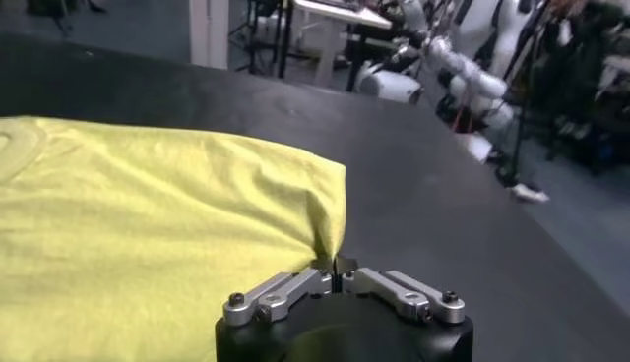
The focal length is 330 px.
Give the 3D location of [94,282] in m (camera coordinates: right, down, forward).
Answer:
(-0.128, 0.056, 0.186)

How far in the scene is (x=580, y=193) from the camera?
2.22 m

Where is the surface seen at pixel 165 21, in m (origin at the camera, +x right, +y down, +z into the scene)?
(-1.625, -1.784, 3.462)

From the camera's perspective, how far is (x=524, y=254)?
0.30m

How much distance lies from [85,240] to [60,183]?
64mm

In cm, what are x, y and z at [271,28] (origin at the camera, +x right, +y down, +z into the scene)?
(-47.3, -165.6, 336.9)

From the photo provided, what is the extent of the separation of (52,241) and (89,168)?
0.252 feet

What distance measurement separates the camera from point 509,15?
1.34m

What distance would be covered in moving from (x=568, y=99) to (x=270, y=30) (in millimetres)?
2745

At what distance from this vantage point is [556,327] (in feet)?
0.78

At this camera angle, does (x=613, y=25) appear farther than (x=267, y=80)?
Yes

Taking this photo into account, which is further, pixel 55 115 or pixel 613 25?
pixel 613 25

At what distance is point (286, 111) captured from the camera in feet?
1.38

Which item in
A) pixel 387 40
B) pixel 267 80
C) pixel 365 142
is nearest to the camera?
pixel 365 142

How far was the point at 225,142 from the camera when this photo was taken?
1.009 feet

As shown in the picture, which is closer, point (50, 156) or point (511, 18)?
point (50, 156)

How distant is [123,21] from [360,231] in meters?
3.87

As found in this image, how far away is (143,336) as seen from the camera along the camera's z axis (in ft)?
0.56

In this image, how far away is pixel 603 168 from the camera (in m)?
2.67

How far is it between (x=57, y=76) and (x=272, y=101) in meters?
0.25

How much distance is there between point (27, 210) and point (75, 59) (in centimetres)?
29.2

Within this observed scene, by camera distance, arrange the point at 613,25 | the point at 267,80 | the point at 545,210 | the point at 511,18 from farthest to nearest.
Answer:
1. the point at 613,25
2. the point at 545,210
3. the point at 511,18
4. the point at 267,80

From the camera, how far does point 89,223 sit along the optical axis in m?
0.22
